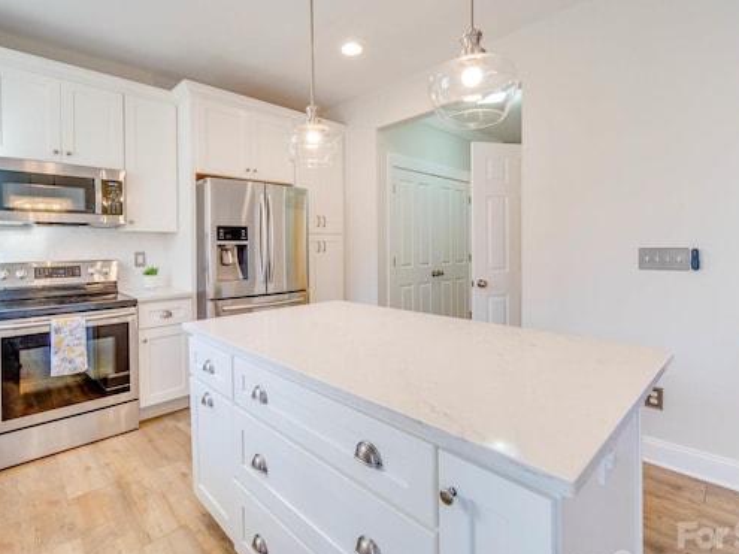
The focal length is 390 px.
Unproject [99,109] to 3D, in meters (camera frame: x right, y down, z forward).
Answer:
(-1.91, -1.18, 2.57)

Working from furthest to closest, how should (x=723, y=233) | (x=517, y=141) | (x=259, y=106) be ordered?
(x=517, y=141) > (x=259, y=106) > (x=723, y=233)

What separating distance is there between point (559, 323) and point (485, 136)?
133 inches

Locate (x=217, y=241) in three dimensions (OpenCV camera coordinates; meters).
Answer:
(-1.14, -0.28, 2.84)

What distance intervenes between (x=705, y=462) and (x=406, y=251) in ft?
8.78

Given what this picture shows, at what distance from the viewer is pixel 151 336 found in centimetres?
272

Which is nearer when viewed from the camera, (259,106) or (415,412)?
(415,412)

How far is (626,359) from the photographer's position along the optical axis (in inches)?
48.5

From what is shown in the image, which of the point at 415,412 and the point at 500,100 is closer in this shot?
the point at 415,412

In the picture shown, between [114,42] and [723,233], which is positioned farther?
[114,42]

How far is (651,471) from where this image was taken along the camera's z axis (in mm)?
2289

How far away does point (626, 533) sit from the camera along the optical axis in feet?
3.69

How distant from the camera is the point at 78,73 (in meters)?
2.45

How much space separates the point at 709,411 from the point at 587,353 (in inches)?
56.6

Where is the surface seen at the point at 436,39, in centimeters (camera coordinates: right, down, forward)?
(46, -167, 263)

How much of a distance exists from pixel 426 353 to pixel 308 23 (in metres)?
2.27

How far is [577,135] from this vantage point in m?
2.40

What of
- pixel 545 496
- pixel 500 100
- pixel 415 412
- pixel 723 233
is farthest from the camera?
pixel 723 233

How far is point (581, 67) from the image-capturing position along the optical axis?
2.35 metres

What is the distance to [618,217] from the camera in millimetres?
2301

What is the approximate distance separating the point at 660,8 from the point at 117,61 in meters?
3.64

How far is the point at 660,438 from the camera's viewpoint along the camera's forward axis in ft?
7.58

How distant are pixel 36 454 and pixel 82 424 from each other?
0.82ft
